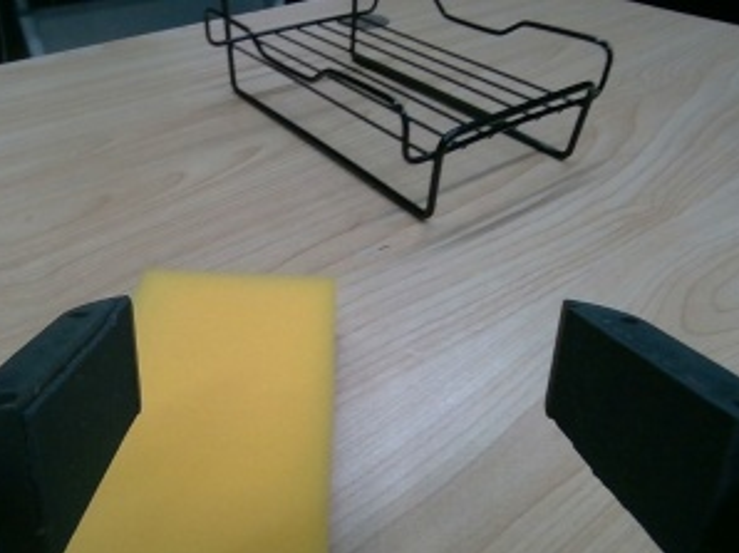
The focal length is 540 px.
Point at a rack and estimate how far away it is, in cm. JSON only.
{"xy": [430, 97], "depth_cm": 36.6}
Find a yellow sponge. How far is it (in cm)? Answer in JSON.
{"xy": [207, 519], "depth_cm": 12.4}
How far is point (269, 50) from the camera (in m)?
0.439
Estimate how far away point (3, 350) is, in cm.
20.5
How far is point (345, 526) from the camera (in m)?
0.154
